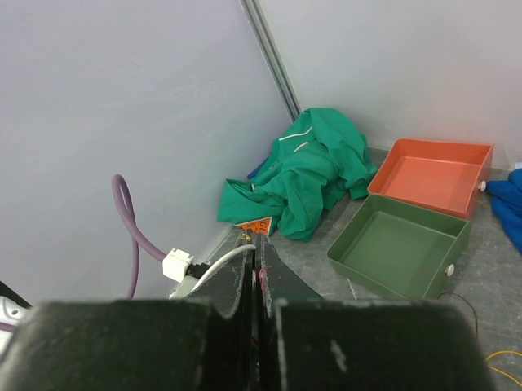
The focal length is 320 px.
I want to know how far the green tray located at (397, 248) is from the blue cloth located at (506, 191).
~0.224 m
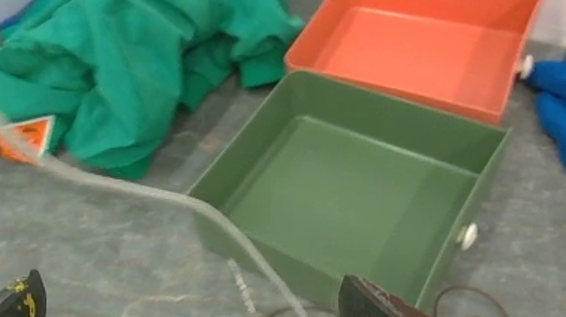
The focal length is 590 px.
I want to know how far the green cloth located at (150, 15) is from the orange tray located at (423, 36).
~0.303 m
